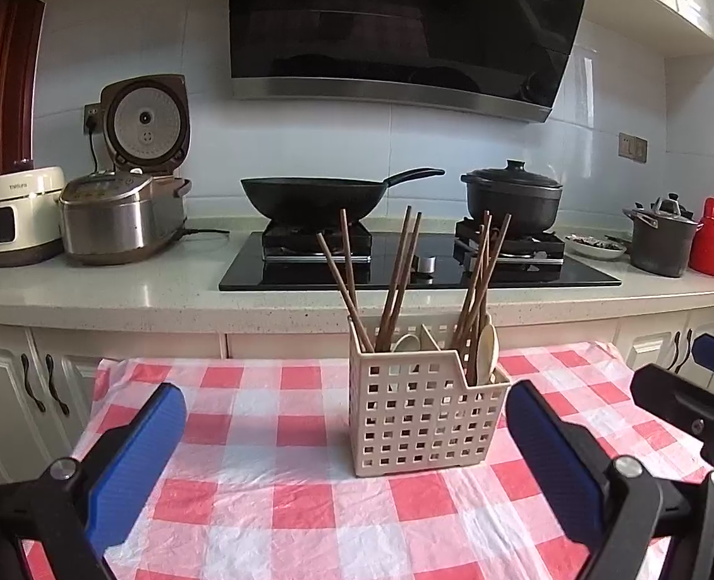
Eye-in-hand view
Looking through the camera, the surface at [414, 18] is about 0.76 m away.
Looking through the camera, the wok near [316, 194] is about 0.68 m away.
Looking through the camera, the white cooker near [22, 225] is about 0.63 m away.
Looking through the camera, the lidded black pot near [512, 196] is about 0.76 m away.
Looking through the camera, the counter near [95, 285] is about 0.58 m away.
Looking through the camera, the surface at [237, 520] is about 0.29 m away.
